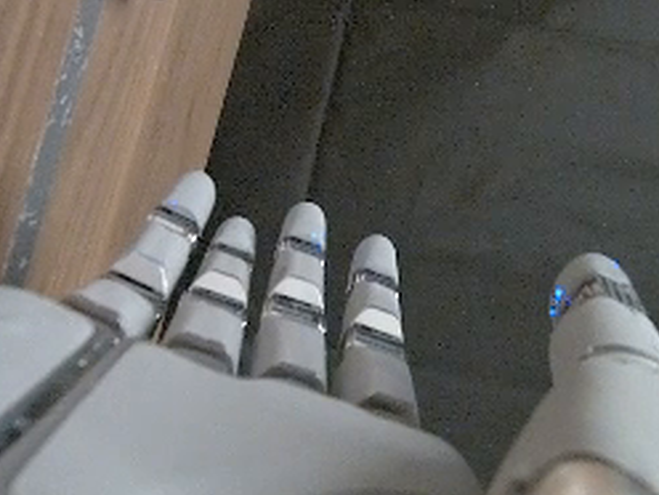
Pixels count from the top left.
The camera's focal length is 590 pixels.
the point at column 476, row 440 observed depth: 505 mm
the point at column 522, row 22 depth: 520 mm
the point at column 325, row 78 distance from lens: 520 mm
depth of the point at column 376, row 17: 525 mm
